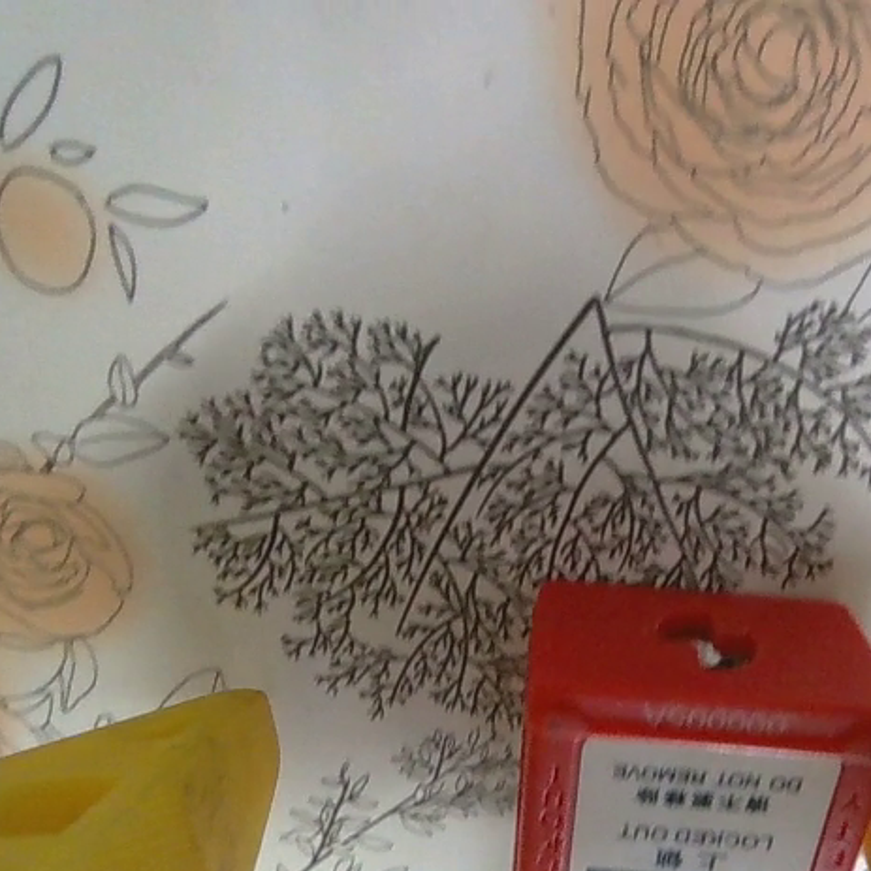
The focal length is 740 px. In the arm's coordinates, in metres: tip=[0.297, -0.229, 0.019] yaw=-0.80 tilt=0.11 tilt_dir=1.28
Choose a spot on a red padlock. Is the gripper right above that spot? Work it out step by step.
Red padlock: at (702, 753)
Spot straight below the gripper: (552, 720)
Error right in the image ≈ 0.016 m
Error up in the image ≈ 0.009 m (measured parallel to the ground, though from here the point appears below the landing spot)
Image right, in the arm's axes = (cos(yaw), sin(yaw)) = (cos(-0.80), sin(-0.80)) = (0.697, -0.717)
Image up, in the arm's axes = (-sin(yaw), cos(yaw)) = (0.717, 0.697)
Move = error right × image right + error up × image up = 0.016 × (0.697, -0.717) + 0.009 × (0.717, 0.697) = (0.018, -0.005) m
New position = tip + move = (0.297, -0.229) + (0.018, -0.005) = (0.315, -0.234) m
Length of the move = √(0.018² + (-0.005)²) = 0.019 m
Lined up (within 0.02 m)? 0.019 < 0.02, so yes
